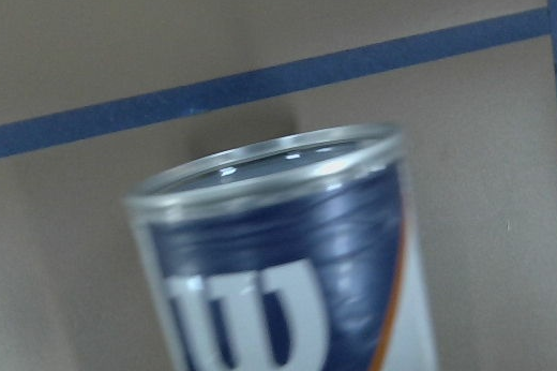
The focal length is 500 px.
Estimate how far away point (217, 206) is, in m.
0.126
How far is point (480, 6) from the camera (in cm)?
17.7
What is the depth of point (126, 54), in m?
0.160
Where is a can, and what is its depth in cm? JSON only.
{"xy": [277, 243], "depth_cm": 12.7}
